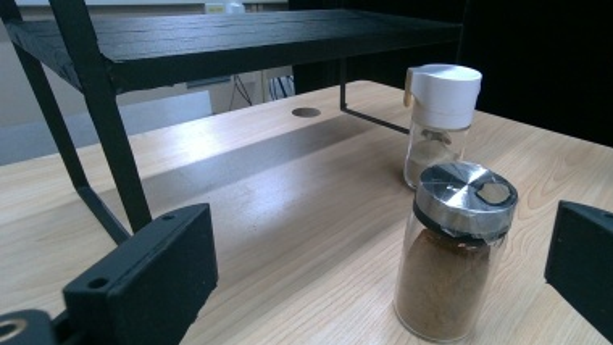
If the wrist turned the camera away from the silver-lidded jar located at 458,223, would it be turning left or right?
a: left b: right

a

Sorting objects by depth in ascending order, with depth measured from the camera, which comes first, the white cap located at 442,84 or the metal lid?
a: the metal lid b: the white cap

a

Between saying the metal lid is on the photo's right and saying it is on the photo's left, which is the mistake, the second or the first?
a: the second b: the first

a

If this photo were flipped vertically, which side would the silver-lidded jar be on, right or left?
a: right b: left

a

